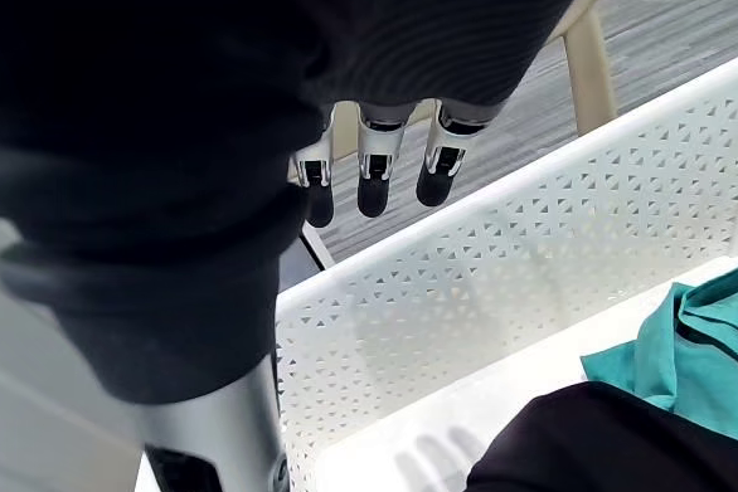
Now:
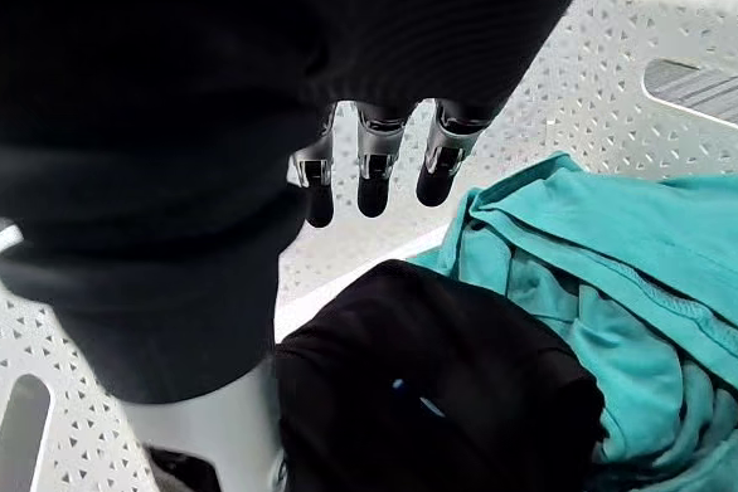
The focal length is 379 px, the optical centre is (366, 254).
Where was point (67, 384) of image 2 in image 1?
out of view
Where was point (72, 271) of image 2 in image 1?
on the gripper
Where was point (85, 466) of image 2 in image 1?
out of view
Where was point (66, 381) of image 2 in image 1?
hidden
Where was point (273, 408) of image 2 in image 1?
on the gripper
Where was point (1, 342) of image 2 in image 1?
hidden
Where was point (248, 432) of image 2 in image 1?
on the gripper
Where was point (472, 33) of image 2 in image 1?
on the gripper
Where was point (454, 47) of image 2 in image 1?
on the gripper
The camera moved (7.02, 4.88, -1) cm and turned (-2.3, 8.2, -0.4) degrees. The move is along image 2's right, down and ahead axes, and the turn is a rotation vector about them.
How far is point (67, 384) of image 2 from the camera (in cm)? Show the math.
Match in image 1: out of view, so can't triangulate
Depth ≈ 20.8 cm
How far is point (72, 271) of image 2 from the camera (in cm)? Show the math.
Match in image 1: it moves with the camera, so can't triangulate
Depth ≈ 4.5 cm
